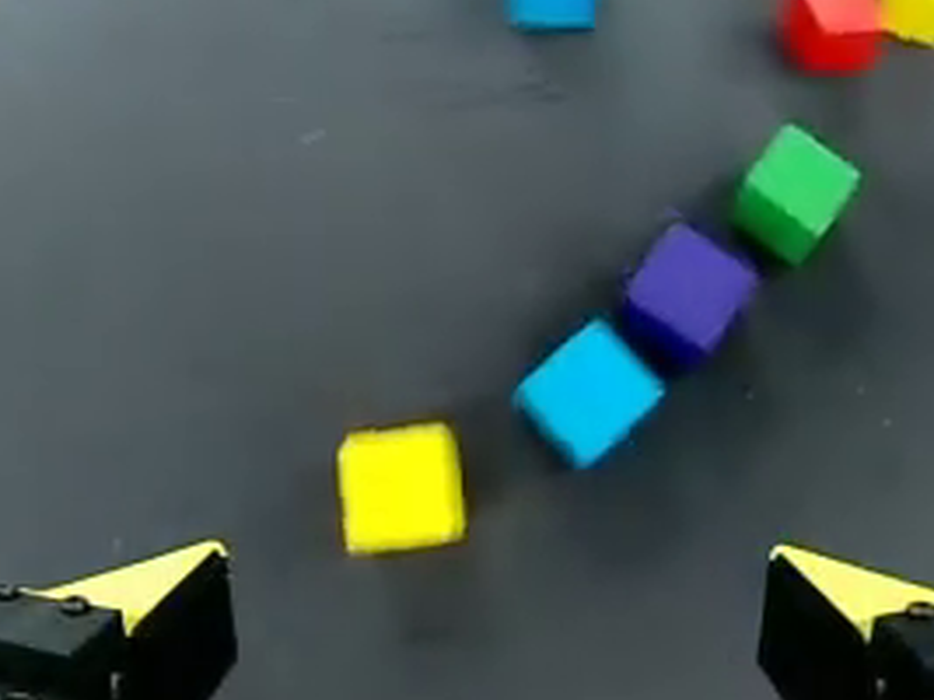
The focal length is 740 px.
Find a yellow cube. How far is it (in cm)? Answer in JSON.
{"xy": [397, 474], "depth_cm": 20.4}
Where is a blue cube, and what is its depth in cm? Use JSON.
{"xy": [589, 393], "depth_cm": 20.7}
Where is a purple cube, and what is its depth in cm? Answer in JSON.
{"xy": [690, 288], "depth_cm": 21.4}
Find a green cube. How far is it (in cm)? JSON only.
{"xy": [792, 194], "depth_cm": 22.2}
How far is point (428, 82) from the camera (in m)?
0.282
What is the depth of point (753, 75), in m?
0.272
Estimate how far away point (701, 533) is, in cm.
21.9
